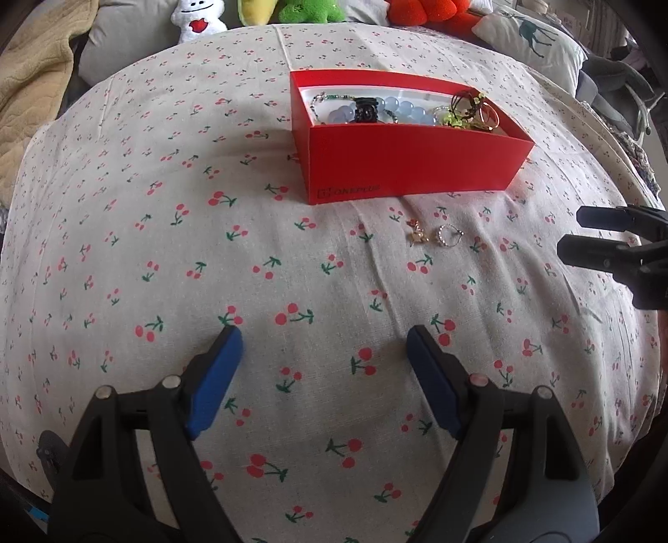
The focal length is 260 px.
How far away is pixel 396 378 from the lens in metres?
0.106

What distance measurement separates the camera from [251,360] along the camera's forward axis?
110 millimetres

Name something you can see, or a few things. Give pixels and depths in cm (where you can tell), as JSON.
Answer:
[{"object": "silver ring", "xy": [449, 235]}, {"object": "small gold charm", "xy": [417, 233], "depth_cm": 15.1}, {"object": "red box", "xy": [409, 166], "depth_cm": 14.3}]

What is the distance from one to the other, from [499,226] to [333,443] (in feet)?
0.576

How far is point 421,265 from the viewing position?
0.460ft

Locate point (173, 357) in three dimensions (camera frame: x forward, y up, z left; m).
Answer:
(0.106, -0.047, 0.074)

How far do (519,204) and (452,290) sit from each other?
12.0 cm

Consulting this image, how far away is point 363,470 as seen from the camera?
82 mm

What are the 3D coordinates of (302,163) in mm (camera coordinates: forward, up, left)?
(157, 65, 13)

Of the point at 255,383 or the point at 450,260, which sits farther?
the point at 450,260

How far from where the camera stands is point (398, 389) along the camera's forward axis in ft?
0.337

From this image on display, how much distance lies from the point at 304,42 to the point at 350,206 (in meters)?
0.328

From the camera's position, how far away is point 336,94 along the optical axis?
0.541ft

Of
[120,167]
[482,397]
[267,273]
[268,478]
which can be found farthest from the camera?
[120,167]

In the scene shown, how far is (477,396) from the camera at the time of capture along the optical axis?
0.062 m

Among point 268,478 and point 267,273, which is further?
point 267,273

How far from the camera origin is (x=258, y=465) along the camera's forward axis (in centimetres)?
8.4

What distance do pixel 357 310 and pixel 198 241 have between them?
0.096 m
